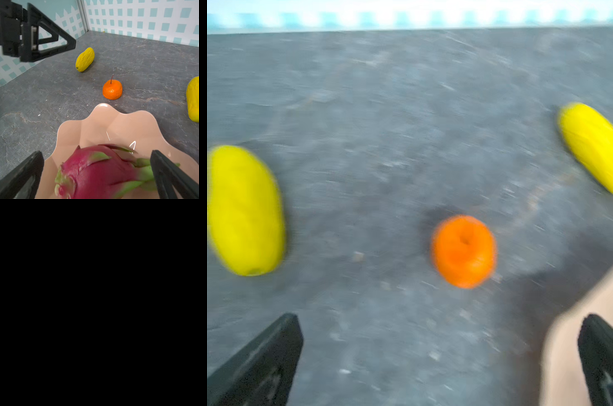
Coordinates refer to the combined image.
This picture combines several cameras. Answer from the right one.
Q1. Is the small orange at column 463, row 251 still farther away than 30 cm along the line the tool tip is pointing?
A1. No

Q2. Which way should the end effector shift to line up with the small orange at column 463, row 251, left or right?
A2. Right

